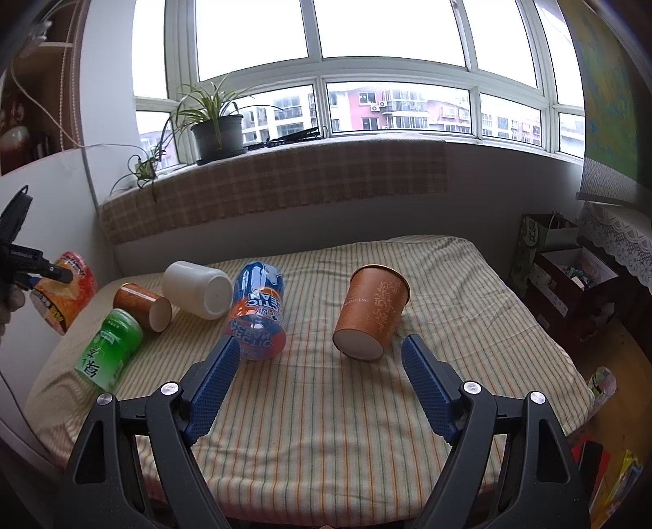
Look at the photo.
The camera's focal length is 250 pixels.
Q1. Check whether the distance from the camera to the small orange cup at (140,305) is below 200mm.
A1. No

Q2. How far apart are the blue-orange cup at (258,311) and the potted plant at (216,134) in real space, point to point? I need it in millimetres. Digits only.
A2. 519

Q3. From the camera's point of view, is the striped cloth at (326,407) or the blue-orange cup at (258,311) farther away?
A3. blue-orange cup

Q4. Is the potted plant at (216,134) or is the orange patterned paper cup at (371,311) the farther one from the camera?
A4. potted plant

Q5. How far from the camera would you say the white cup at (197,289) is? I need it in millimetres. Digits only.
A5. 285

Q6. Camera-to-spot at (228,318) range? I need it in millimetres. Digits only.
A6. 232

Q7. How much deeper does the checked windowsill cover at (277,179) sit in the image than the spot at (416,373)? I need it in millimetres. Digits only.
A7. 399

